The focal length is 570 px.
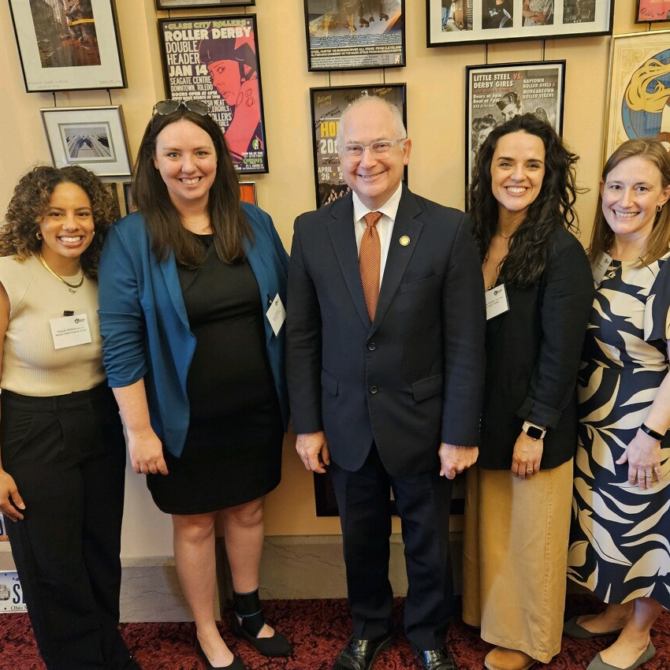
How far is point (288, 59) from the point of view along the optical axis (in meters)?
1.98

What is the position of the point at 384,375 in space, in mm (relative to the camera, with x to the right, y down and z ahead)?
(140, 115, 1615)

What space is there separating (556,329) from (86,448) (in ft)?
4.75

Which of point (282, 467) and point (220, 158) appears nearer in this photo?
point (220, 158)

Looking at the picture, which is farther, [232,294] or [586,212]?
[586,212]

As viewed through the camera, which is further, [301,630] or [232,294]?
[301,630]

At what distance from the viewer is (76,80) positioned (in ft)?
6.32

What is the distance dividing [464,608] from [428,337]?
1.13 meters

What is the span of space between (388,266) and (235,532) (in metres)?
1.11

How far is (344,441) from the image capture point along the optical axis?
68.0 inches

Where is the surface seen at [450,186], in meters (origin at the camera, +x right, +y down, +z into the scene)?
(0.41, -0.53, 2.04)

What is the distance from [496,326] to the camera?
66.7 inches

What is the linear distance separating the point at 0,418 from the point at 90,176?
0.77 m

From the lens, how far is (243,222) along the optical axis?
1.76m

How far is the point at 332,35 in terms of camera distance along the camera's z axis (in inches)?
76.1

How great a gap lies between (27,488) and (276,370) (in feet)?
2.65

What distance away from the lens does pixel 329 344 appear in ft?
5.54

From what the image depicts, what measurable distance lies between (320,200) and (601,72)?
3.41 feet

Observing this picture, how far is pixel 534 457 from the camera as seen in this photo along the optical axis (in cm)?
171

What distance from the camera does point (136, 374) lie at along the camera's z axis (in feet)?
5.56

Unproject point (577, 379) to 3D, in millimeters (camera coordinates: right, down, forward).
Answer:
(775, 143, 1812)
